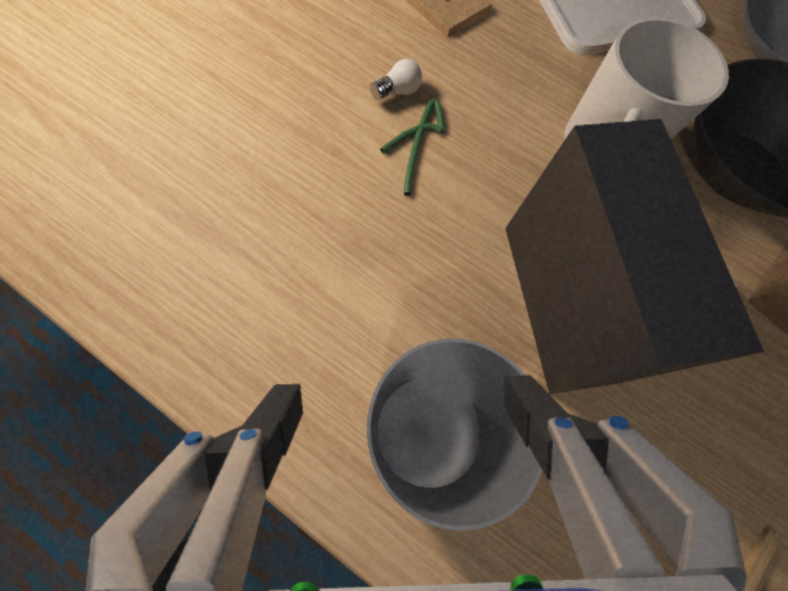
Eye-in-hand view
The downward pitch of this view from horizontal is 70°.
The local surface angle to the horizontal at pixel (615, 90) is 88°.
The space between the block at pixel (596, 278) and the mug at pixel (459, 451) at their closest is 1.1 in.
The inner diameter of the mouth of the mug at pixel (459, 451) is 3.4 in.
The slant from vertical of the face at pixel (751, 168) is 90°.
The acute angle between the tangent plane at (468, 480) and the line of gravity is 9°.
